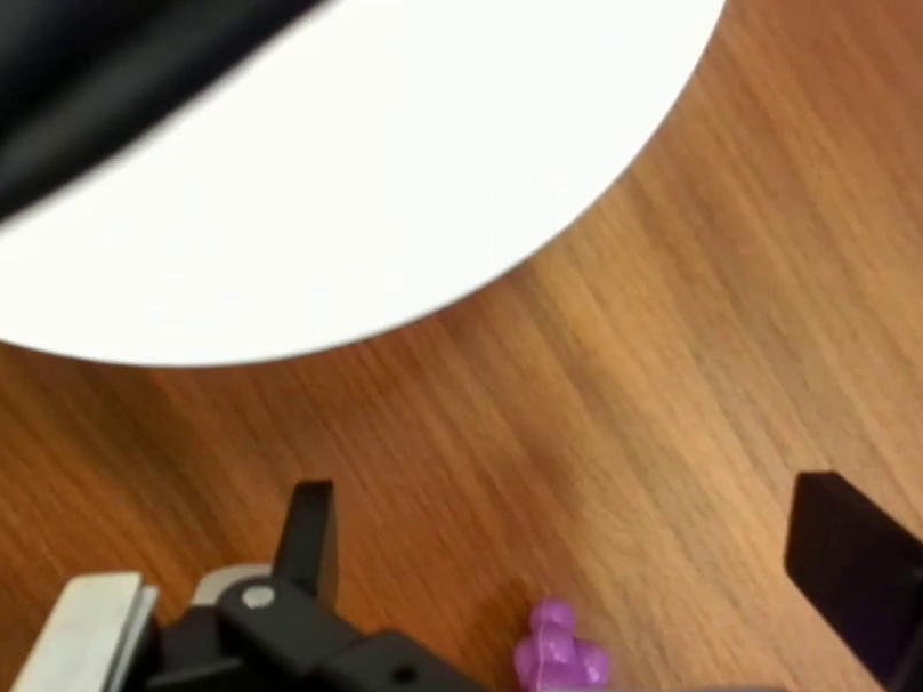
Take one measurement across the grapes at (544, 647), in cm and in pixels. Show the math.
Real size: about 1.9 cm
Opposite edges: (514, 651), (593, 643)
Apparent size = sqrt((593 - 514)^2 + (651 - 643)^2) = 79 px
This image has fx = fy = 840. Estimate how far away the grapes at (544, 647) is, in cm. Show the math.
Distance from the camera = focal length * real size / apparent size = 840 * 1.9 / 79 = 20.2 cm
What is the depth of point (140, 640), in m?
0.105
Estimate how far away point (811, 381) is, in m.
0.228
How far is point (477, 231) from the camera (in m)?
0.152
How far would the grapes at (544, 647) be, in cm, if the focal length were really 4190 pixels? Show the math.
Distance from the camera = focal length * real size / apparent size = 4190 * 1.9 / 79 = 100.8 cm
